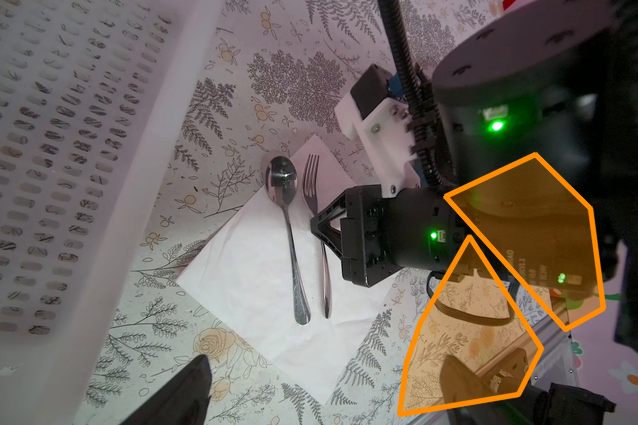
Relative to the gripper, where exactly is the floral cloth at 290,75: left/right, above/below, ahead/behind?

left 3.7 cm, up 10.9 cm, forward 25.3 cm

